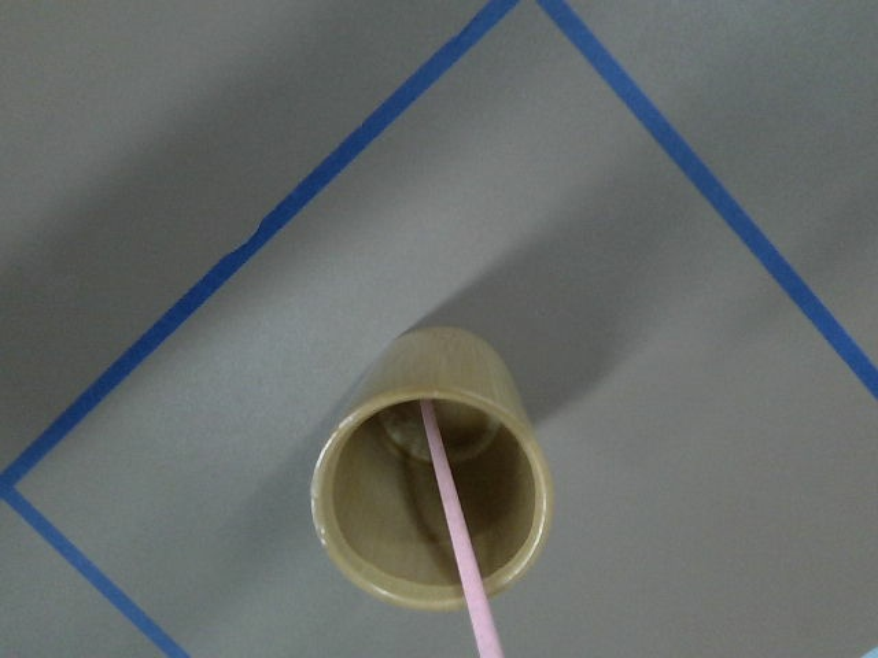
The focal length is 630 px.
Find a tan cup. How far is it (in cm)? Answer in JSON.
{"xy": [376, 437], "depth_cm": 32.2}
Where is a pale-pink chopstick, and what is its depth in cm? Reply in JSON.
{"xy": [471, 579], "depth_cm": 20.7}
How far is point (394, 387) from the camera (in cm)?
21.4
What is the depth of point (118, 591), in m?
0.36
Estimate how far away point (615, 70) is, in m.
0.31
